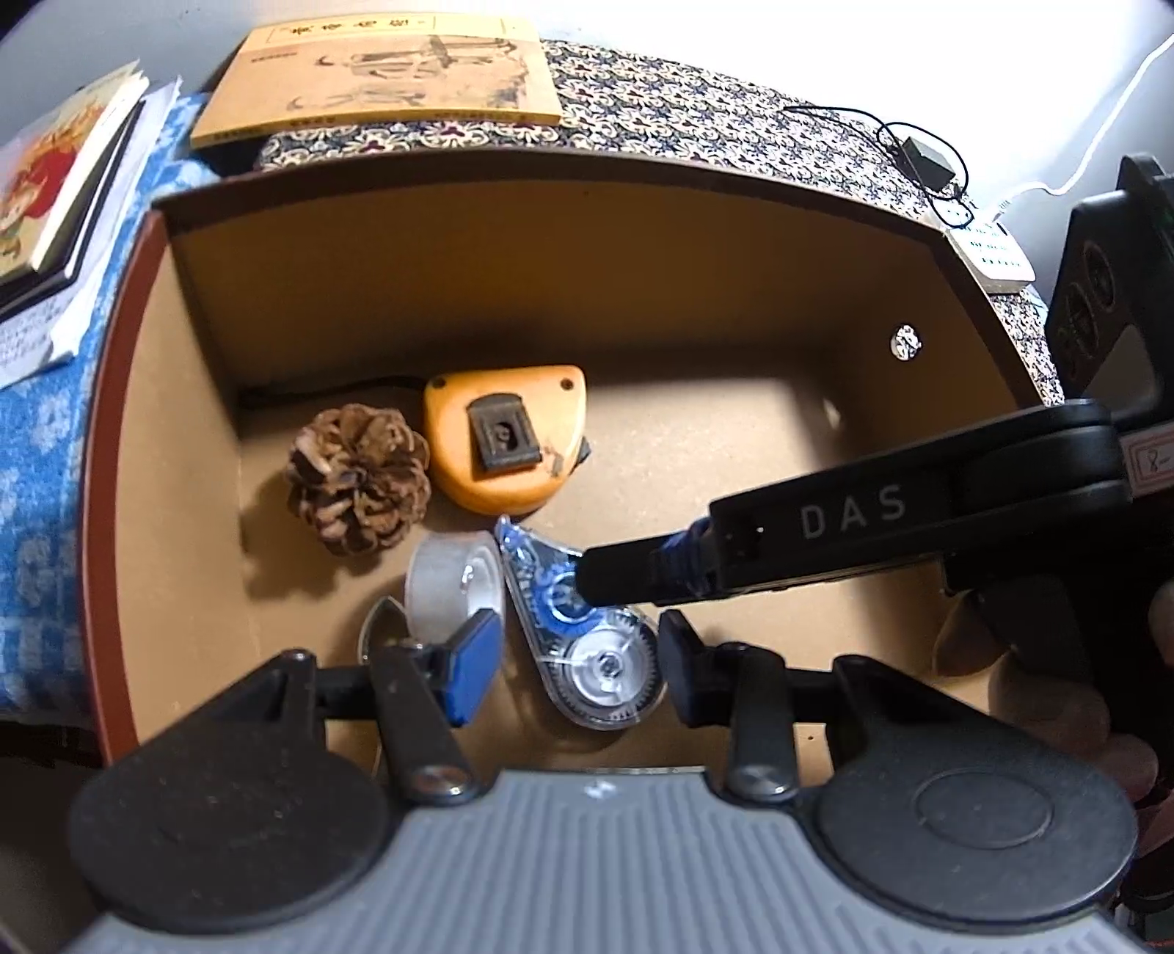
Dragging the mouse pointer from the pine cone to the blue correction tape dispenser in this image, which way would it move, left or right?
right
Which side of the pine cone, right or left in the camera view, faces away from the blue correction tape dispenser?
left
